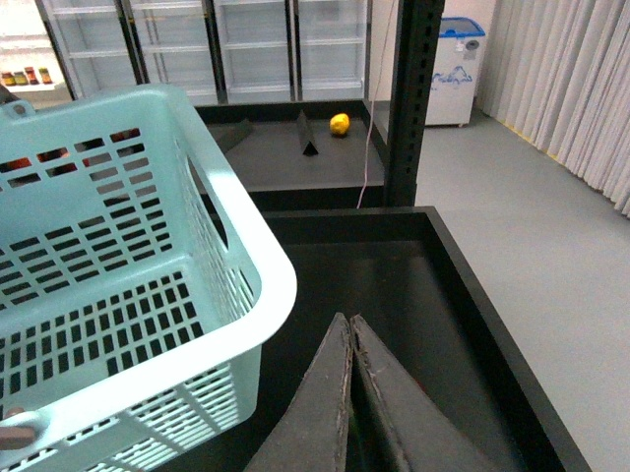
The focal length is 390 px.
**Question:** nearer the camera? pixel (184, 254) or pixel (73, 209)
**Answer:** pixel (73, 209)

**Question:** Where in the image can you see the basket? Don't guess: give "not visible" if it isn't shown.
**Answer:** (268, 285)

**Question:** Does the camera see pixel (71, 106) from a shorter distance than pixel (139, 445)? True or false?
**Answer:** false

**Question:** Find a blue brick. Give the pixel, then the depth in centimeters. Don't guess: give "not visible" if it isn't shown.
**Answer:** not visible

